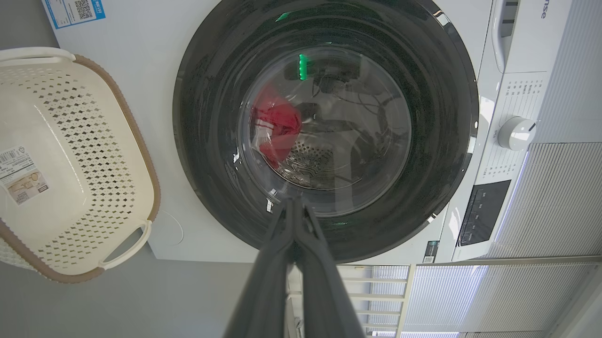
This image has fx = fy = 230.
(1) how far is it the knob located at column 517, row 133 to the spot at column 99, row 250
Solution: I get 0.667 m.
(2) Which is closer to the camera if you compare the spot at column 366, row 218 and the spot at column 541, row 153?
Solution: The spot at column 366, row 218 is closest.
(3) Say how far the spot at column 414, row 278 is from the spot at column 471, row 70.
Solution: 1.538 m
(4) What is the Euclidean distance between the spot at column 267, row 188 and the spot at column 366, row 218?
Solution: approx 0.194 m
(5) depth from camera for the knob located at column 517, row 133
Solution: Roughly 0.344 m.
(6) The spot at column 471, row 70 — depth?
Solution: It's about 0.282 m away.
